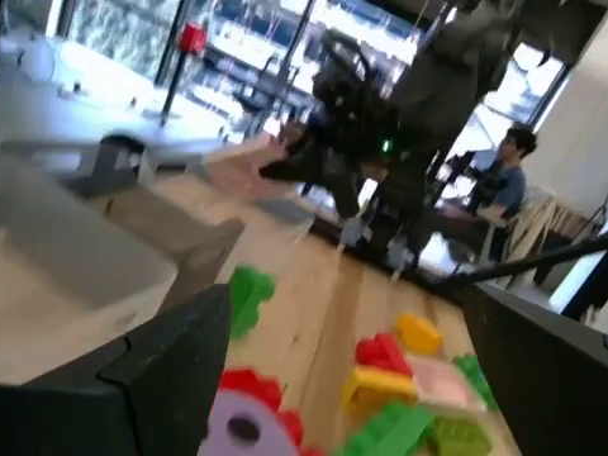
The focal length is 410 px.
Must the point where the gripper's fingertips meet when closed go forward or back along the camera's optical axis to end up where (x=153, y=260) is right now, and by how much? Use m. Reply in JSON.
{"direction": "forward", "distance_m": 0.190}

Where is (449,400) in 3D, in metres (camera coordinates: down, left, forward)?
(0.173, -0.145, 0.402)

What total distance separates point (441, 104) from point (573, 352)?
28.6 cm

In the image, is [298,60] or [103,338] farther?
[298,60]

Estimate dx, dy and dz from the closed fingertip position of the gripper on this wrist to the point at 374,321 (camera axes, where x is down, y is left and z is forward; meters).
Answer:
(0.102, -0.079, 0.425)

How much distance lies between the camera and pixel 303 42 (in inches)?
169.58

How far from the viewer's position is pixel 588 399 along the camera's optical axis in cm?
6.4

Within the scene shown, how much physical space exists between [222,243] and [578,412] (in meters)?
0.35

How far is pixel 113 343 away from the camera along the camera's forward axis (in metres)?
0.07

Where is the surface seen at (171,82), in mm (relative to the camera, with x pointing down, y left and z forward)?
(-1600, 1456, 4575)

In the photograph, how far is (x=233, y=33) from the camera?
4.44 metres

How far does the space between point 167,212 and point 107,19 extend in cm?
529.0

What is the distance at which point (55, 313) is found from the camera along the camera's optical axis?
0.32 meters

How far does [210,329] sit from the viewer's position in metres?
0.09

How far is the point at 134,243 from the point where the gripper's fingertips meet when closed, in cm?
23.9

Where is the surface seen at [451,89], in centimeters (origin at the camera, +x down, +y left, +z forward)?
(-11.2, -11.9, 32.6)

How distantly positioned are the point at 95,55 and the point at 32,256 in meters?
5.42

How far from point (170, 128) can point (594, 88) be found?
158.00 inches

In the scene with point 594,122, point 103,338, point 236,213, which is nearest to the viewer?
point 103,338

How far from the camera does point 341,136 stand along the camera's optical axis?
398 mm

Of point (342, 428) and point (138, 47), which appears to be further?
point (138, 47)

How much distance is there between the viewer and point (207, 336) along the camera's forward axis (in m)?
0.09

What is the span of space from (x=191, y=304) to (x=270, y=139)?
0.36 metres

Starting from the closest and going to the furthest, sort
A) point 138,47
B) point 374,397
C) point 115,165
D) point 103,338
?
point 103,338, point 374,397, point 115,165, point 138,47

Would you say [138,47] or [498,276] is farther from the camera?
[138,47]

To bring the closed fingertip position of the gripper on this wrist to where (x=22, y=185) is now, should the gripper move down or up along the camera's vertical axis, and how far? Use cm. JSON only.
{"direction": "up", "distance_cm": 5.4}

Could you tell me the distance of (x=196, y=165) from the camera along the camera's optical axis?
0.70 m
